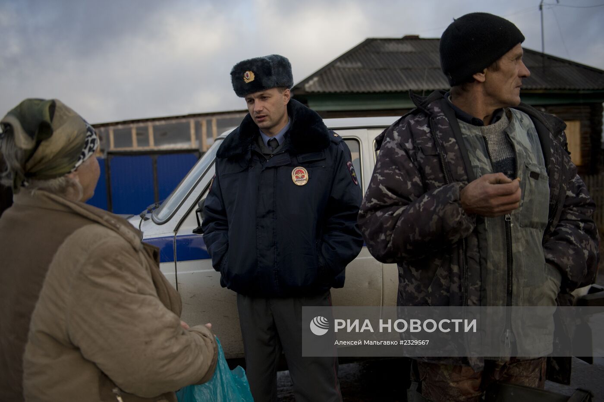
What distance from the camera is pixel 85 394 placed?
1.36 m

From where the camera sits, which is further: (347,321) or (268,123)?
(347,321)

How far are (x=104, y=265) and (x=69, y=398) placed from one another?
1.31 ft

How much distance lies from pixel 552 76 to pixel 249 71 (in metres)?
14.9

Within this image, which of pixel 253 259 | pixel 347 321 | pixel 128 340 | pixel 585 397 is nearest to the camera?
pixel 128 340

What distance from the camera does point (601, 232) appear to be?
10.8m

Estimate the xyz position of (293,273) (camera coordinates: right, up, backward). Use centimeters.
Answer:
(-4, -38, -248)

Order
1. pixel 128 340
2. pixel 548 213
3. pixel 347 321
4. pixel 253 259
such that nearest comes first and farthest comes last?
pixel 128 340
pixel 548 213
pixel 253 259
pixel 347 321

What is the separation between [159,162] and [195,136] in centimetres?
302

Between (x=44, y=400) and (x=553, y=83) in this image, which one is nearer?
(x=44, y=400)

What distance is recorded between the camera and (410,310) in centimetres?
192

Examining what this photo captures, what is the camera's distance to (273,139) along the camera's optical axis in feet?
9.17

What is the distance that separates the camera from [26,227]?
1.35 metres

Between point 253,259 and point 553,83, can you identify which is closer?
point 253,259

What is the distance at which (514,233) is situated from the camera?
182 cm

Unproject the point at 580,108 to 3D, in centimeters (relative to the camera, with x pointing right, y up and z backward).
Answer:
(879, 292, -1503)

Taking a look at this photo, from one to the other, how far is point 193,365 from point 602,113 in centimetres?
1730

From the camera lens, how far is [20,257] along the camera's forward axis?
1.32 meters

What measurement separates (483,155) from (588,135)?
621 inches

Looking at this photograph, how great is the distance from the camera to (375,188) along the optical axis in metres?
1.92

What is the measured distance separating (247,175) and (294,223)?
393 millimetres

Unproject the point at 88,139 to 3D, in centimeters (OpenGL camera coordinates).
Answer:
(-66, 19, -148)

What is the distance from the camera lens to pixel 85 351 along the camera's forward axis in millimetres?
1309
